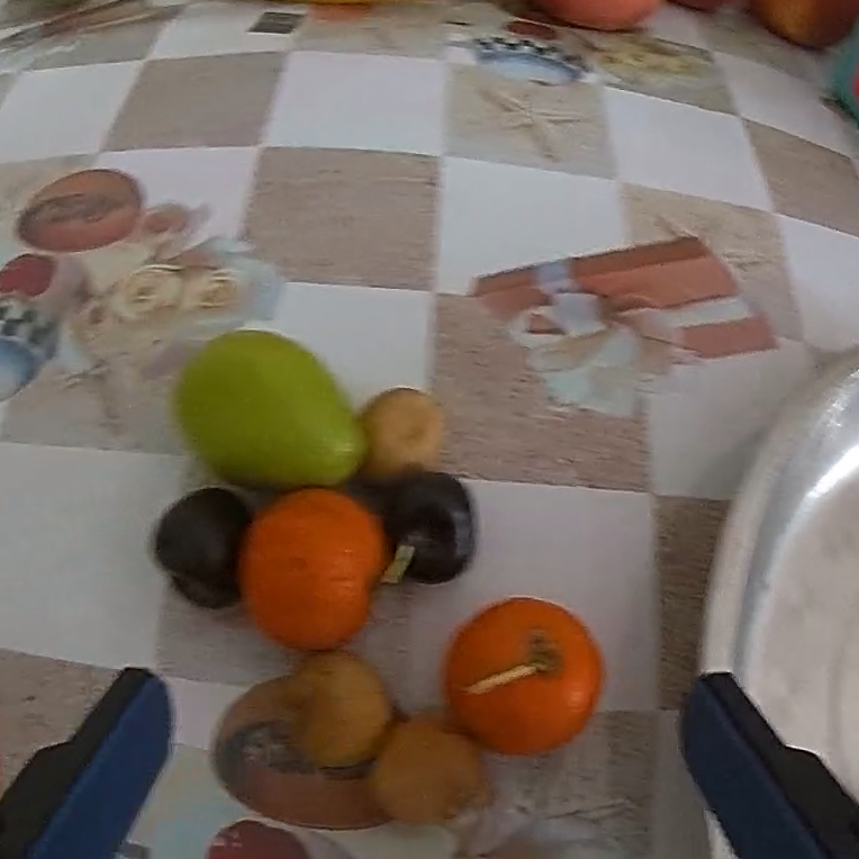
(1) Where should a robot be, left or right of the green mango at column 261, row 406, to push it away from the side edge of the picture it's nearest?
Solution: left
(2) Turning the image 90 degrees counterclockwise, in which half would the green mango land, top or bottom?
Solution: bottom
